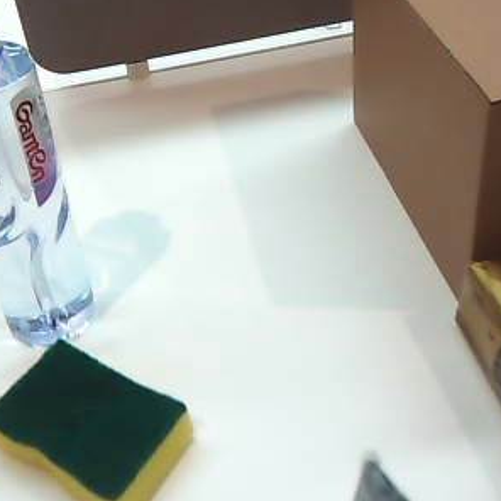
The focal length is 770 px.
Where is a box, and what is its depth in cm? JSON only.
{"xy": [495, 102], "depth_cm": 41.1}
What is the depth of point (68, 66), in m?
0.75
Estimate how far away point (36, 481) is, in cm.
45.1
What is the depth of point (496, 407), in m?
0.46
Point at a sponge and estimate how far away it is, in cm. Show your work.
Position in the image: (109, 434)
Opposite edges: (20, 377), (165, 475)
Apparent span = sqrt((165 - 20)^2 + (475 - 377)^2) = 175 px
True span: about 10.7 cm
Depth = focal length * true span / apparent span = 770 * 10.7 / 175 = 47.1 cm
